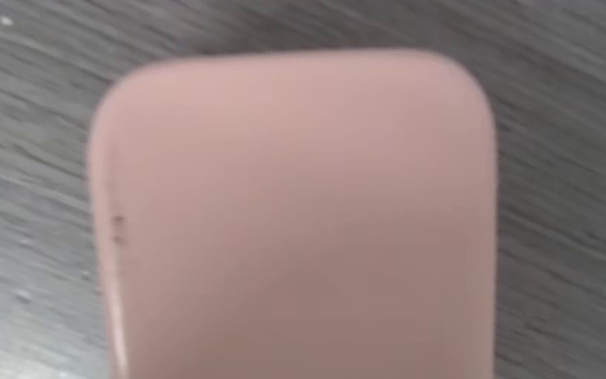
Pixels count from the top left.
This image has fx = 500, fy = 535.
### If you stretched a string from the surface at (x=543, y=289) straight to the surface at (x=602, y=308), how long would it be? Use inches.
0.6 in

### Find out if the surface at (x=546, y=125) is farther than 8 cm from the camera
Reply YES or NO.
YES

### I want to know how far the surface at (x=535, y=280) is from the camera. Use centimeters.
11.4 cm

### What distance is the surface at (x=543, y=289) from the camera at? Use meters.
0.114 m

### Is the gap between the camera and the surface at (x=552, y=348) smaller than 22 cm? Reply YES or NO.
YES

